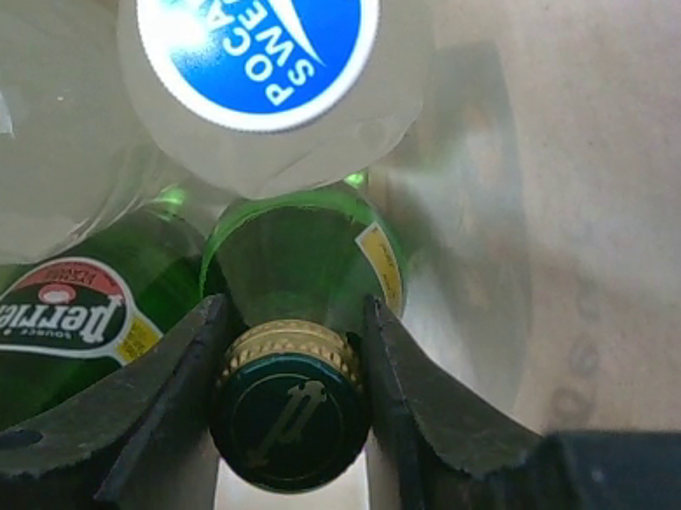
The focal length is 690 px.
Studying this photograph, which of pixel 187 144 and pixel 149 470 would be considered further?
pixel 187 144

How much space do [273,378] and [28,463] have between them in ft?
0.189

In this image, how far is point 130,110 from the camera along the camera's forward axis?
5.39 inches

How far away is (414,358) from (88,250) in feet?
0.430

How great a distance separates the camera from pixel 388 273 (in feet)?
0.571

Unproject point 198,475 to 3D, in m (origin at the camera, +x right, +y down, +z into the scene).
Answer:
(-0.024, 0.037, 0.117)

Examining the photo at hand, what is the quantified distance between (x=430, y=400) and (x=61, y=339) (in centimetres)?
11.3

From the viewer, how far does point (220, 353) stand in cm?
13.6

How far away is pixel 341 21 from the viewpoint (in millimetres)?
82

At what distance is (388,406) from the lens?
3.95 inches

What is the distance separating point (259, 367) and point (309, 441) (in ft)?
0.050

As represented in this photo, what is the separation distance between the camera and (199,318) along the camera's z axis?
12.8 centimetres

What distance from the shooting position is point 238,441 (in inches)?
4.62

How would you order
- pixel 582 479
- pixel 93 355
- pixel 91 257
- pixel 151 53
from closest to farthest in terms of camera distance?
pixel 582 479 < pixel 151 53 < pixel 93 355 < pixel 91 257

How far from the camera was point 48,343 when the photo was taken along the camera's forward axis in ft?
0.548

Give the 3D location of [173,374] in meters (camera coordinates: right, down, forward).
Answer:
(-0.024, 0.017, 0.100)

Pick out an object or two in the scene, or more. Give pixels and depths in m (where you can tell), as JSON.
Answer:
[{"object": "Perrier bottle", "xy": [302, 261], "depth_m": 0.160}, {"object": "canvas bag", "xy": [568, 77]}]

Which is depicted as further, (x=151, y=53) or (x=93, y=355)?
(x=93, y=355)
